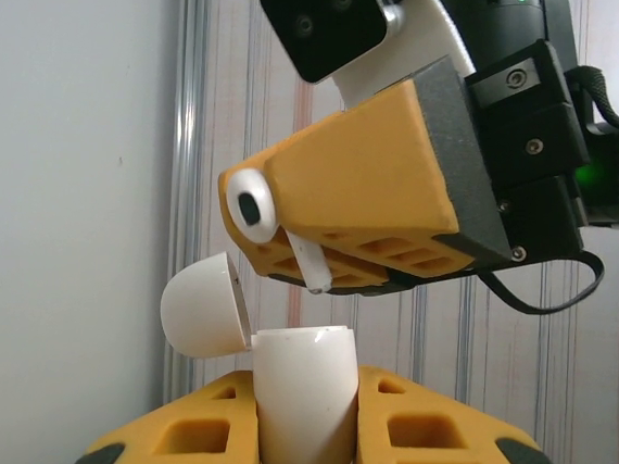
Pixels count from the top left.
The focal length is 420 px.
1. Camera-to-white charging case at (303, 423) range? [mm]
74
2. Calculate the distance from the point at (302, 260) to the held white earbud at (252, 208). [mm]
22
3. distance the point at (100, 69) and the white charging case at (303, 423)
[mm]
815
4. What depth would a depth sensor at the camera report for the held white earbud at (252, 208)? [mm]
89
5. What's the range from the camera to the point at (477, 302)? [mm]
677
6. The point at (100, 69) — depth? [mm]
730
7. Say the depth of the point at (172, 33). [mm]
901
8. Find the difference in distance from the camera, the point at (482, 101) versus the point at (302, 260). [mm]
38
